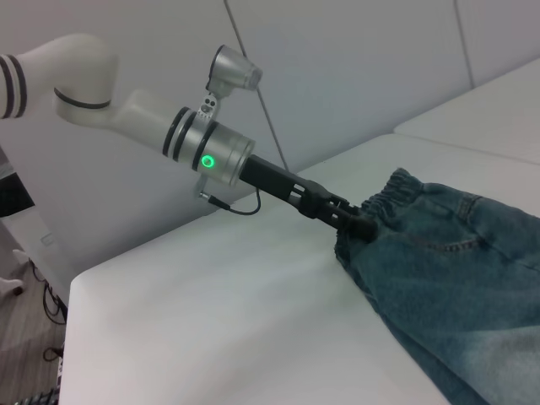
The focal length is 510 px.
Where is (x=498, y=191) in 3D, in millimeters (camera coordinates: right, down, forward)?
(249, -13, 577)

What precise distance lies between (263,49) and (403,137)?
0.271m

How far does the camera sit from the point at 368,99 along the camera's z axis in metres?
0.880

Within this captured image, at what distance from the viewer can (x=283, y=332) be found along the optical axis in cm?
47.8

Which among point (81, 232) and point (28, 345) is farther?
point (28, 345)

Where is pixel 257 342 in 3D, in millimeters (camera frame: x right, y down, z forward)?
(-17, 130, 480)

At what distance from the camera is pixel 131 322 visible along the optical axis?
1.981ft

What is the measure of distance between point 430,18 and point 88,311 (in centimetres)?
70.6

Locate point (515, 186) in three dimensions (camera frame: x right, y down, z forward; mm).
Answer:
(267, -20, 575)

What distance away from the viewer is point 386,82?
880 millimetres

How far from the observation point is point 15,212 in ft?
4.885

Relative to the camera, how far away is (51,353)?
2018 mm

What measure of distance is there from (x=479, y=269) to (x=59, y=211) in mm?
612

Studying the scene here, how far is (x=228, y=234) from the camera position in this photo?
0.740 m

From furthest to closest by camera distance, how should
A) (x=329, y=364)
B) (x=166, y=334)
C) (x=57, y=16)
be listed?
1. (x=57, y=16)
2. (x=166, y=334)
3. (x=329, y=364)

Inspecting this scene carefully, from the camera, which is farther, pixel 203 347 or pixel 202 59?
pixel 202 59

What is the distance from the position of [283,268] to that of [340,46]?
0.421m

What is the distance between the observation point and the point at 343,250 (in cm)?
55.6

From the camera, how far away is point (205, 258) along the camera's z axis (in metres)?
0.694

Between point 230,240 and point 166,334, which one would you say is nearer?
point 166,334

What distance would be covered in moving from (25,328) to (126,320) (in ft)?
6.517

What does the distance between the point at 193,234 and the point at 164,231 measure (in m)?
0.085

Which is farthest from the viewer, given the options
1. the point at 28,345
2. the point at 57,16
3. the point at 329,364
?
the point at 28,345
